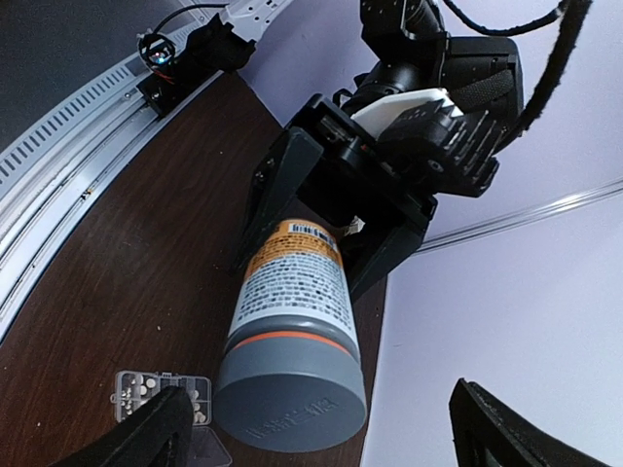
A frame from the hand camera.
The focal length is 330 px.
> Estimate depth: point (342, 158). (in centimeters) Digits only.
17
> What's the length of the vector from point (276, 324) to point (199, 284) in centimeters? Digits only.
37
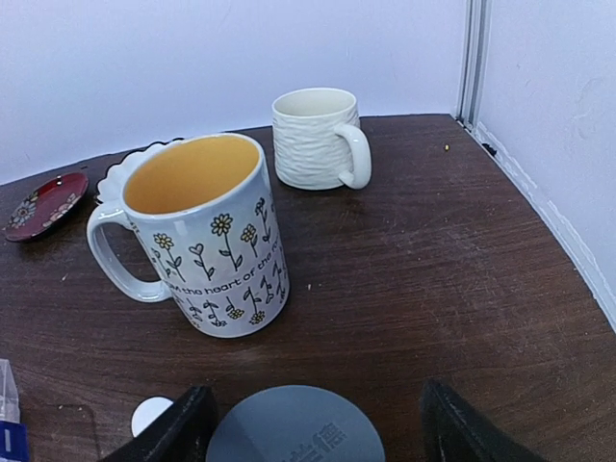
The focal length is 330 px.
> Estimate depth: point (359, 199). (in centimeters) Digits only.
33
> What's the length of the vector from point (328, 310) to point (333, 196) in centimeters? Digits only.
14
